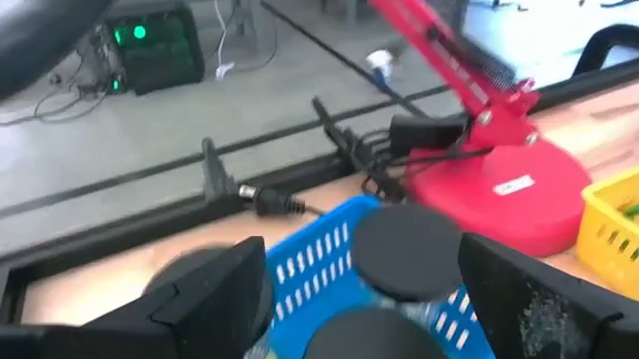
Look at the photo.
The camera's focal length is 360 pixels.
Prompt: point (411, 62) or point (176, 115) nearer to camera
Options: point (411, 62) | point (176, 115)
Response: point (176, 115)

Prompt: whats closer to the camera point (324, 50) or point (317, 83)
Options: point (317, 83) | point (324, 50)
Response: point (317, 83)

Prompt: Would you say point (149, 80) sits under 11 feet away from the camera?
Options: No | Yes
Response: Yes

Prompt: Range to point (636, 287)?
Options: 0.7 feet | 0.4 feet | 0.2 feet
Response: 0.7 feet

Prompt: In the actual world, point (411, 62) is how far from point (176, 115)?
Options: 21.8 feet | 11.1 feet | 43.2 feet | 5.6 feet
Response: 5.6 feet

